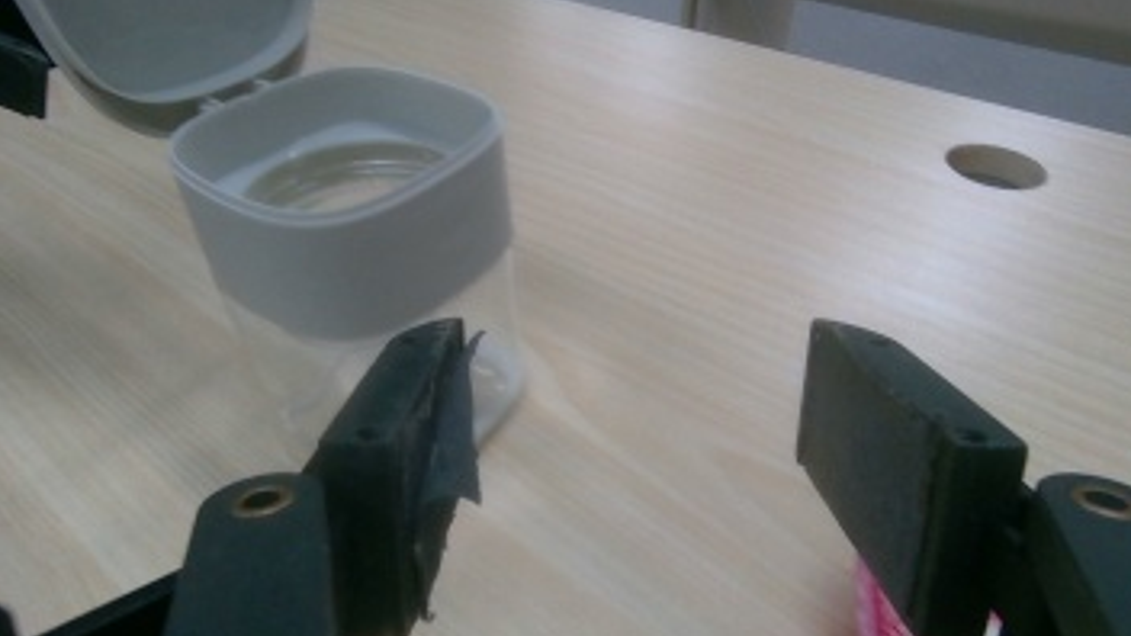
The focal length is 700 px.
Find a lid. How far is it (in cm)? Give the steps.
Pixel: (168, 14)
Endpoints: (36, 33), (306, 33)
Size in the image = 306 − 36 = 270 px
Actual size ≈ 6.9 cm
Distance = focal length × actual size / size in the image = 700 × 6.9 / 270 = 17.9 cm
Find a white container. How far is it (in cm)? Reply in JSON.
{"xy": [338, 165], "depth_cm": 21.1}
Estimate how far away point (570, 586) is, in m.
0.20
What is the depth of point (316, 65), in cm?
48.1
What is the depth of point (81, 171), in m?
0.38
